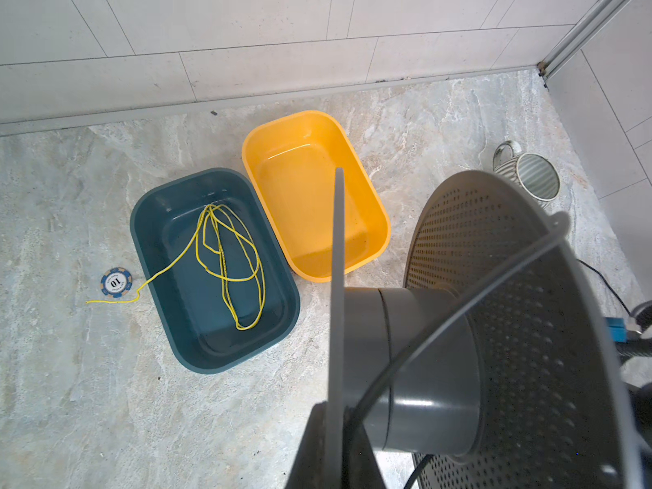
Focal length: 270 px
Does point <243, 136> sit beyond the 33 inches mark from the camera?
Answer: no
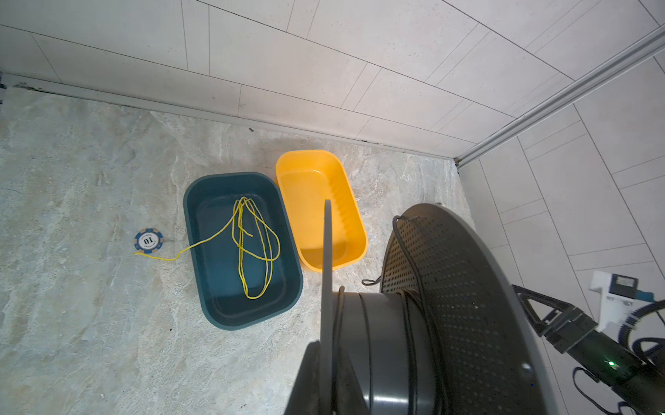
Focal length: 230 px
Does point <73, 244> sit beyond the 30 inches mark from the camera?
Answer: no
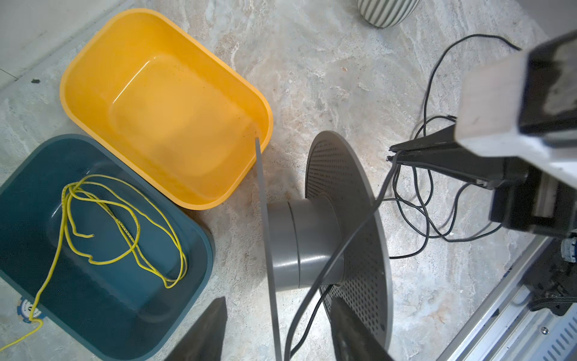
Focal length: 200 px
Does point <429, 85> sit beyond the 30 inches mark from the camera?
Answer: no
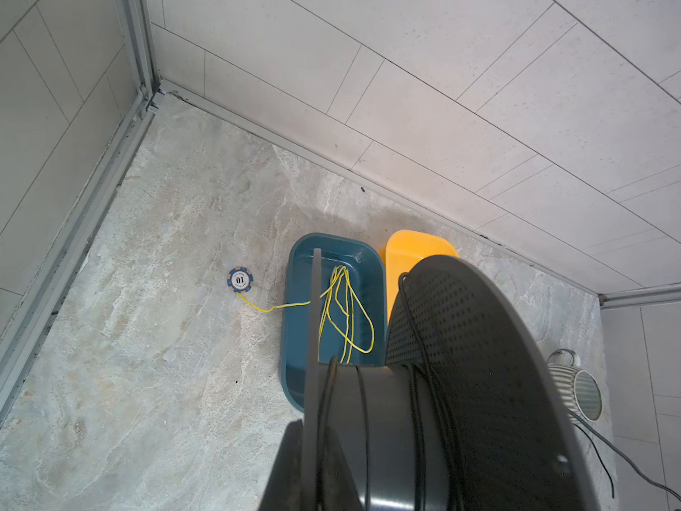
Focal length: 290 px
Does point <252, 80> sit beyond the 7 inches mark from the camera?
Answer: yes
